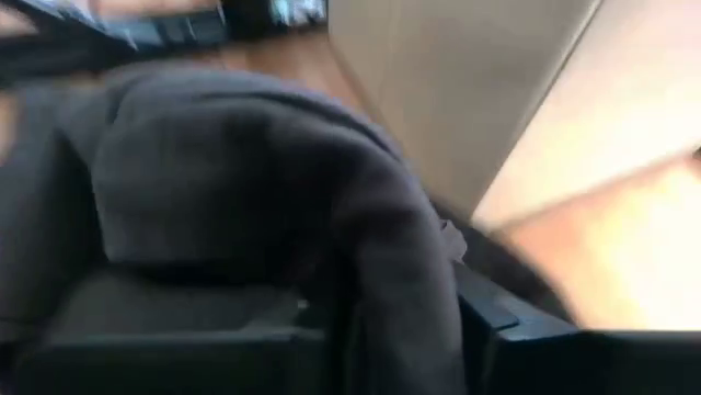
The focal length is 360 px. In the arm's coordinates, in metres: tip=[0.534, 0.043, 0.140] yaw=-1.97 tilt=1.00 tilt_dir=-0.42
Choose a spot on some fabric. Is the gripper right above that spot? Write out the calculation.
Fabric: at (188, 170)
Spot straight below the gripper: (389, 260)
Offset right in the picture ~ -0.062 m
Offset up in the picture ~ 0.021 m
Picture right, in the arm's axes = (cos(yaw), sin(yaw)) = (cos(-1.97), sin(-1.97)) = (-0.389, -0.921)
Picture up, in the arm's axes = (-sin(yaw), cos(yaw)) = (0.921, -0.389)
Move = offset right * picture right + offset up * picture up = -0.062 * (-0.389, -0.921) + 0.021 * (0.921, -0.389) = (0.043, 0.049) m
New position = tip + move = (0.534, 0.043) + (0.043, 0.049) = (0.577, 0.092) m
Distance to move = sqrt(0.043**2 + 0.049**2) = 0.065 m
Lined up (within 0.02 m)? 0.065 >= 0.02, so no
